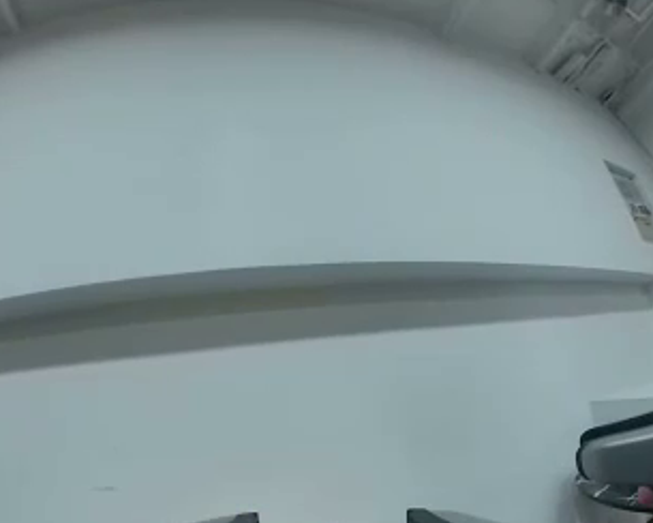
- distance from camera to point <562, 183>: 138.9 cm
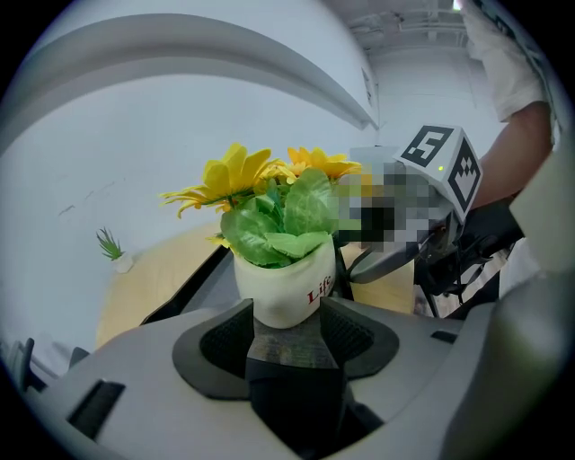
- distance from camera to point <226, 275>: 21.4 cm
